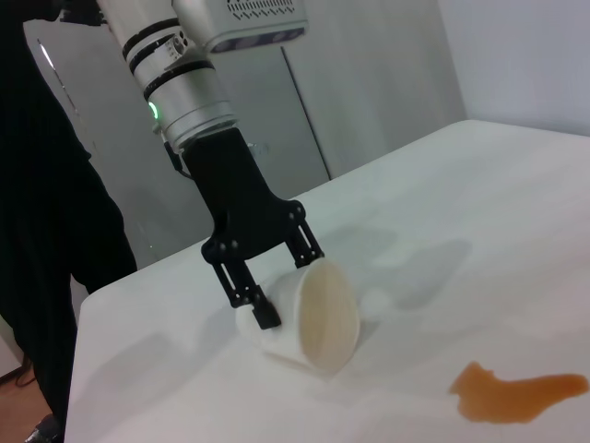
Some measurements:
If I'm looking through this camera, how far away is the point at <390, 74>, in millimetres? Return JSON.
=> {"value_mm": 1327}
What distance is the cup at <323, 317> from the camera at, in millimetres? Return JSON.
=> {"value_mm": 415}
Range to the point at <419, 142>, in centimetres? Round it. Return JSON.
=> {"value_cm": 81}
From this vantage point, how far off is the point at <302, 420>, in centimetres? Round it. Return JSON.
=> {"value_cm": 37}
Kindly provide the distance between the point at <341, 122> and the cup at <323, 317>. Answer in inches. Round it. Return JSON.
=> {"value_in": 55}
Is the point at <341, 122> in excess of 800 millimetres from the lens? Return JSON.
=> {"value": true}
